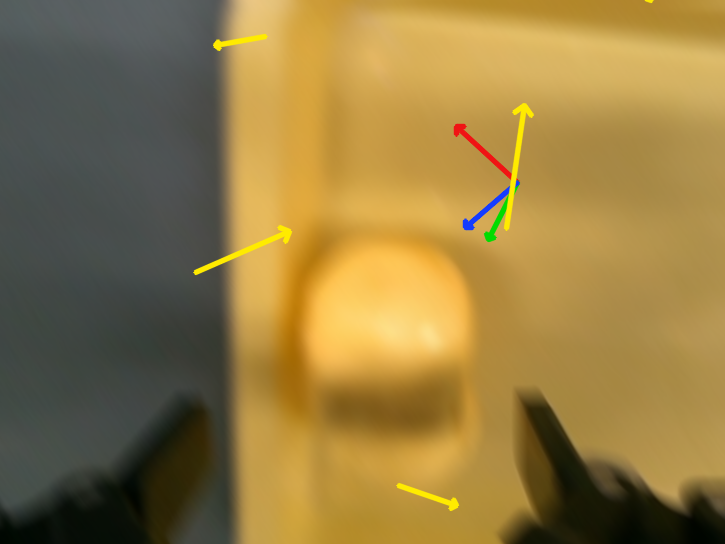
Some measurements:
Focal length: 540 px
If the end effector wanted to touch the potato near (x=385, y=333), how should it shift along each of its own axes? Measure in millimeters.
Right 6 millimetres, up 31 millimetres, forward 2 millimetres.
